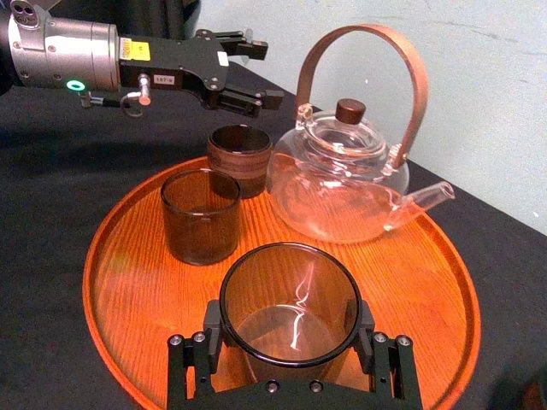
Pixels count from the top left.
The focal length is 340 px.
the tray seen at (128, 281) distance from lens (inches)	10.8
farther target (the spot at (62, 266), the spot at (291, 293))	spot at (62, 266)
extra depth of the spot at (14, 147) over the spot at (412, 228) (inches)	2.2
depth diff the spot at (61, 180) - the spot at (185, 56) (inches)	2.4
